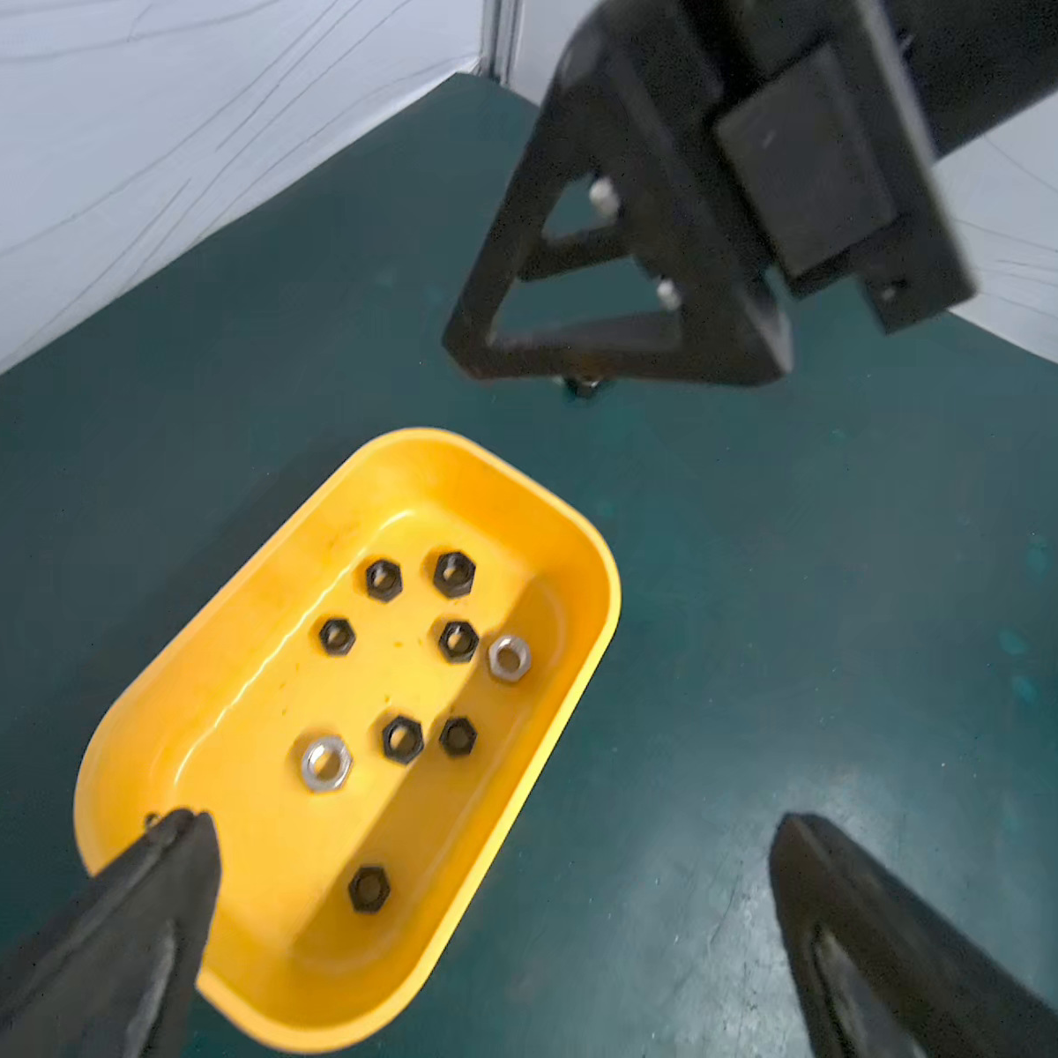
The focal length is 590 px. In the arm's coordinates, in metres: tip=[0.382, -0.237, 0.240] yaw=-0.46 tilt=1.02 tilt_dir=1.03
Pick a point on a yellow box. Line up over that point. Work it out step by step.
Yellow box: pixel (313, 972)
Going straight down, the gripper lands at: (442, 879)
Offset right in the image ≈ -0.053 m
Offset up in the image ≈ -0.032 m
Image right, in the arm's axes = (cos(yaw), sin(yaw)) = (cos(-0.46), sin(-0.46)) = (0.896, -0.444)
Image up, in the arm's axes = (-sin(yaw), cos(yaw)) = (0.444, 0.896)
Move = offset right * image right + offset up * image up = -0.053 * (0.896, -0.444) + (-0.032) * (0.444, 0.896) = (-0.062, -0.005) m
Goal = tip + move = (0.382, -0.237) + (-0.062, -0.005) = (0.320, -0.242) m
Distance to move = sqrt((-0.062)^2 + (-0.005)^2) = 0.062 m
Lined up before moving (within 0.02 m)? 0.062 >= 0.02, so no
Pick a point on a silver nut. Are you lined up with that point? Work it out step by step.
Silver nut: pixel (507, 655)
Going straight down, the gripper lands at: (442, 879)
Offset right in the image ≈ 0.034 m
Offset up in the image ≈ 0.104 m
Image right, in the arm's axes = (cos(yaw), sin(yaw)) = (cos(-0.46), sin(-0.46)) = (0.896, -0.444)
Image up, in the arm's axes = (-sin(yaw), cos(yaw)) = (0.444, 0.896)
Move = offset right * image right + offset up * image up = 0.034 * (0.896, -0.444) + 0.104 * (0.444, 0.896) = (0.077, 0.078) m
Goal = tip + move = (0.382, -0.237) + (0.077, 0.078) = (0.459, -0.159) m
Distance to move = sqrt(0.077^2 + 0.078^2) = 0.110 m
Lined up (within 0.02 m)? 0.110 >= 0.02, so no
